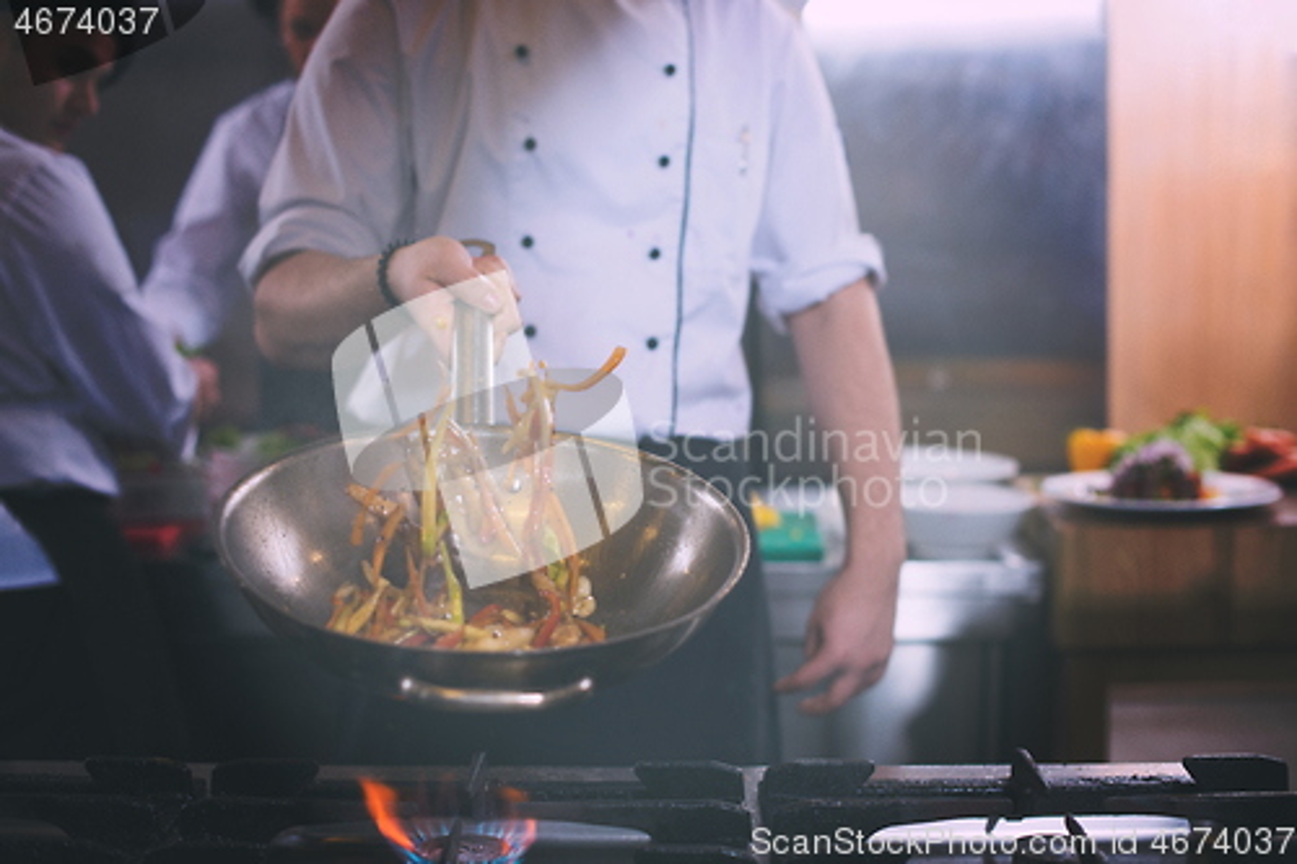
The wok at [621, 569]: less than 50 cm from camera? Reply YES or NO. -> NO
